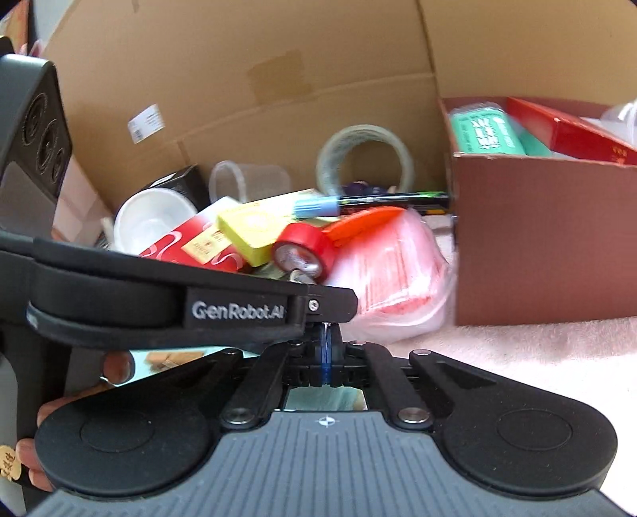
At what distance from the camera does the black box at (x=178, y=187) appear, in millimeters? Approximately 347 millimeters.
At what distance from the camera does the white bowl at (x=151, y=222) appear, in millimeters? Approximately 338 millimeters.
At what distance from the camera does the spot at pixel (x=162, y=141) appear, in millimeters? Approximately 367 millimeters.
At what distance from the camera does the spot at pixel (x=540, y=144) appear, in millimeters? Approximately 150 millimeters.
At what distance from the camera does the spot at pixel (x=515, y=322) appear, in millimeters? Approximately 167 millimeters.
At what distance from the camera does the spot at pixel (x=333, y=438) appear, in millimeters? Approximately 51 millimeters.
